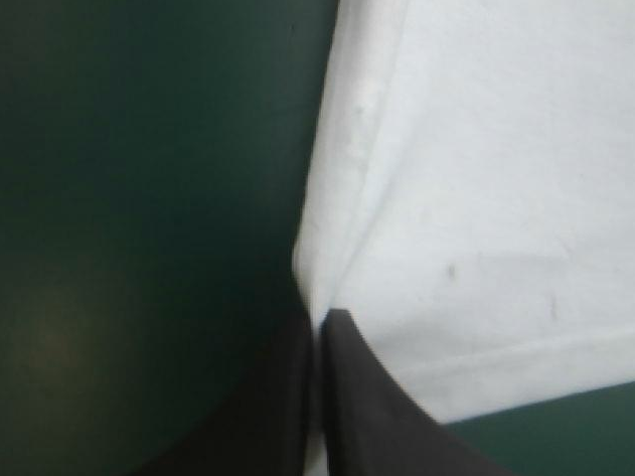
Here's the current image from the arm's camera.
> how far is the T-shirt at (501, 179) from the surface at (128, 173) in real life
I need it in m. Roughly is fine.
roughly 0.14 m
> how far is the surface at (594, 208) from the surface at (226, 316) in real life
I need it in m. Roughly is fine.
roughly 0.14 m
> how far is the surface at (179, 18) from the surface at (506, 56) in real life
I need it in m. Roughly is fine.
roughly 0.13 m
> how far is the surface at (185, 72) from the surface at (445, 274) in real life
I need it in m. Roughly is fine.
roughly 0.12 m
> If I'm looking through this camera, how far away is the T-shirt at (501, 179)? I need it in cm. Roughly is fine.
roughly 19 cm
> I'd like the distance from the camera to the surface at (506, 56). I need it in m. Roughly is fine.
roughly 0.19 m
